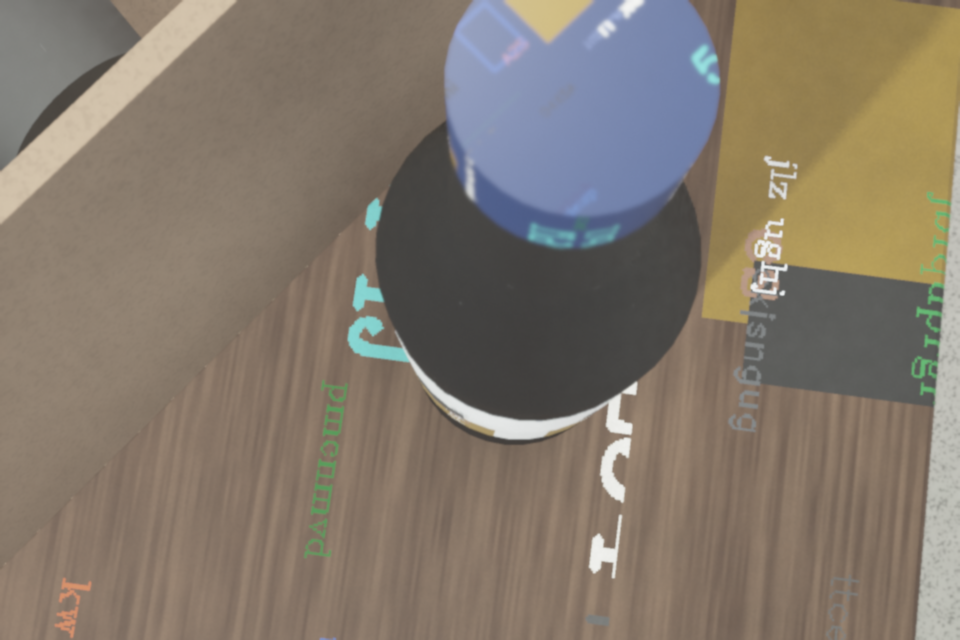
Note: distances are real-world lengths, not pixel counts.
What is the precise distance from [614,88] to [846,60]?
0.872ft

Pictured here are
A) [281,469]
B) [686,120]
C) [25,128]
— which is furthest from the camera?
[281,469]

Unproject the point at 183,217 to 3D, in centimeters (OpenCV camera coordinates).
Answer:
(-6.1, -2.1, 25.4)

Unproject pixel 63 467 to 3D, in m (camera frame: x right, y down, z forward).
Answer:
(-0.109, 0.039, 0.324)

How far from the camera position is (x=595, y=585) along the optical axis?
35.3cm

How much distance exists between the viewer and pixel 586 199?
0.13 metres

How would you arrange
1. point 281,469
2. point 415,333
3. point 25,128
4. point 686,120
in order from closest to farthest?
point 686,120, point 415,333, point 25,128, point 281,469

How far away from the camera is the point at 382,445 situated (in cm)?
35.9

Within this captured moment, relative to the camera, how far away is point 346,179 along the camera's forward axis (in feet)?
1.07

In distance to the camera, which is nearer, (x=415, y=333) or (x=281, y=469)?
(x=415, y=333)

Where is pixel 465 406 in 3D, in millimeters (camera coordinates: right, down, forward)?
(-3, 17, 248)

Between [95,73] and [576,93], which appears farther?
[95,73]

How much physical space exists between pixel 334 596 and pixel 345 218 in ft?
0.36

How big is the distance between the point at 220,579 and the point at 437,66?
0.16 m

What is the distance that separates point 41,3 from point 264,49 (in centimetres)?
11.8

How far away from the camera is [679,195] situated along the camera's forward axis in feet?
0.69

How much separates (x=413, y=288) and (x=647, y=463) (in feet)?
0.55

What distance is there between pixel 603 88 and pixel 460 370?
3.51 inches

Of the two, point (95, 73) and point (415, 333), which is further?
point (95, 73)

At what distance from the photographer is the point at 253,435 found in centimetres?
35.9

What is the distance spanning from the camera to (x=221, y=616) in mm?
352

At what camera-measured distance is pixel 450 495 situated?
1.171 ft

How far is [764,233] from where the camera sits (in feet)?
1.21
